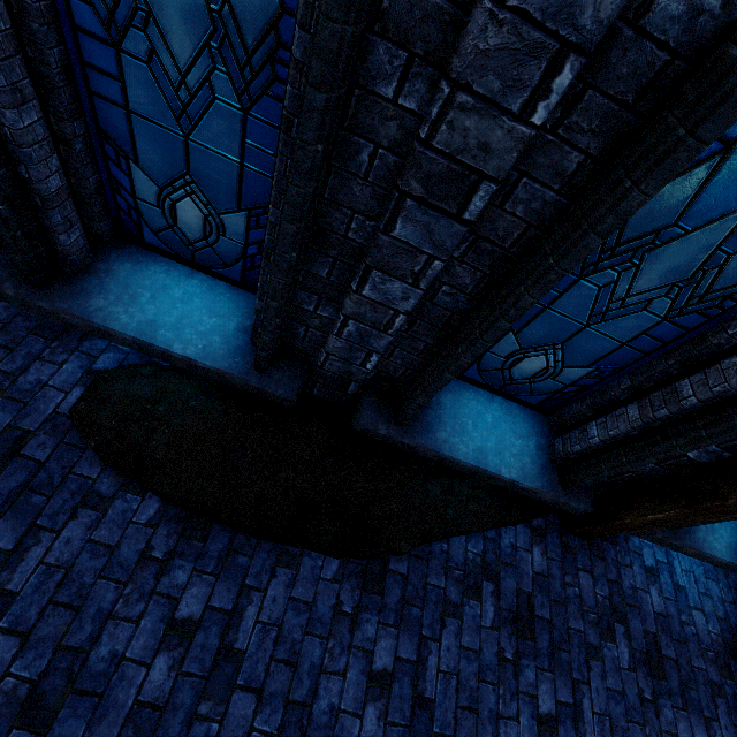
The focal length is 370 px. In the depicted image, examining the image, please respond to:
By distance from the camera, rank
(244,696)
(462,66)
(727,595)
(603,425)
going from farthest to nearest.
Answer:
(727,595) > (603,425) > (244,696) > (462,66)

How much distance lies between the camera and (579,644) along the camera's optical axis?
11.3 feet

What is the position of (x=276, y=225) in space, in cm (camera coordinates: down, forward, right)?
(-82, 210, -52)

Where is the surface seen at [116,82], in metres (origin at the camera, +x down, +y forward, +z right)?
(-1.65, 2.12, -1.45)

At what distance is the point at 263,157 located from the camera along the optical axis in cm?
228

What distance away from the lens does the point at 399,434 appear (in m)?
3.19

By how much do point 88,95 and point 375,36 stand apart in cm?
193

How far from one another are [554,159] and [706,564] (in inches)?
214

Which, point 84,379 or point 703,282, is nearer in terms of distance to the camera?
point 703,282

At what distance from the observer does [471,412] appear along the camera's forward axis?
3.51 m

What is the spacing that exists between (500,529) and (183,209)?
13.2 ft

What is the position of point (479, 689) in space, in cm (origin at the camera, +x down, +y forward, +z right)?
(258, 297, 90)

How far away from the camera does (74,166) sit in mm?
2508

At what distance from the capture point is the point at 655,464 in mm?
3203

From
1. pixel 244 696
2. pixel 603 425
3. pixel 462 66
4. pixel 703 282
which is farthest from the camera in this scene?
pixel 603 425

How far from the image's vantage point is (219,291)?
10.5ft

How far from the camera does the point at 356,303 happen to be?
96.4 inches

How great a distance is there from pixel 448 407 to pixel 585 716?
2.84m

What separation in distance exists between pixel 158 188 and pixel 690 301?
146 inches

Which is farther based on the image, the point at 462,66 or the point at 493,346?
the point at 493,346

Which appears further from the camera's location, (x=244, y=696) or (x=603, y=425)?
(x=603, y=425)

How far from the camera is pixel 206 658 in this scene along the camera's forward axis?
2.51 meters

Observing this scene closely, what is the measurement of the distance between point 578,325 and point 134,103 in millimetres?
3284
